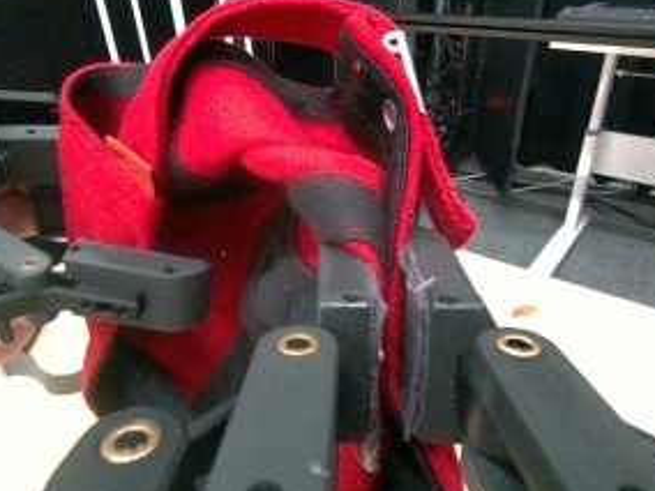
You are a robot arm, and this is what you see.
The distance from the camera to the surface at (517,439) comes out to 5.9 cm.
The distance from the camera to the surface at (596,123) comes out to 155.1 cm.
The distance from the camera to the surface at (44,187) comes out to 19.3 cm.
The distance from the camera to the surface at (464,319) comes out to 7.9 cm.
